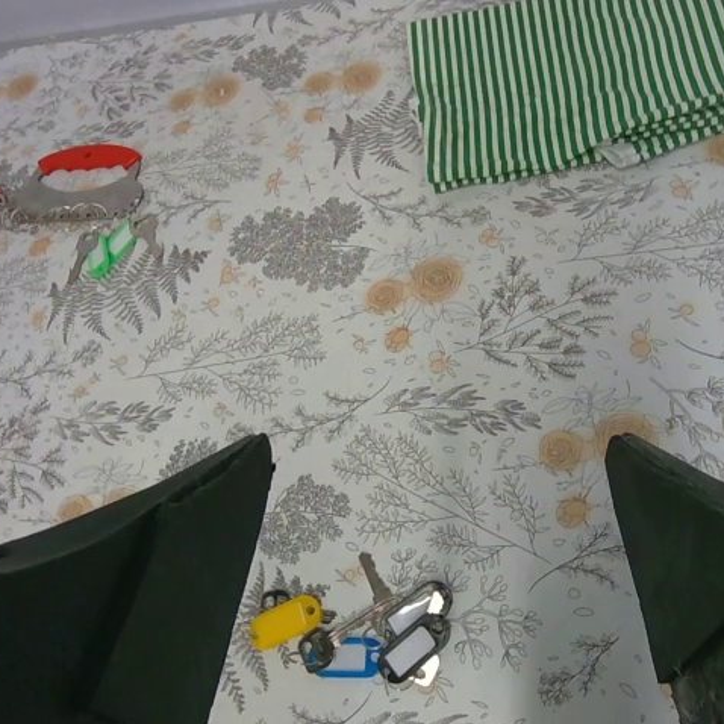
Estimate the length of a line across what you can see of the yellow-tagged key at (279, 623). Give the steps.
True span: about 4.8 cm
Edge pixels: (250, 637), (319, 607)
Span in pixels = sqrt((319 - 250)^2 + (637 - 607)^2) = 75 px
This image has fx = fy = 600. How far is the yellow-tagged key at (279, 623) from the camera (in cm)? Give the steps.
Distance = focal length * true span / span in pixels = 600 * 4.8 / 75 = 38.4 cm
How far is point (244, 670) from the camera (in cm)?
37.0
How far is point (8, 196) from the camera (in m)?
0.584
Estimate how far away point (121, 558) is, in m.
0.081
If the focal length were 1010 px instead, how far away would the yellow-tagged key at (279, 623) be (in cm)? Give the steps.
Distance = focal length * true span / span in pixels = 1010 * 4.8 / 75 = 64.6 cm
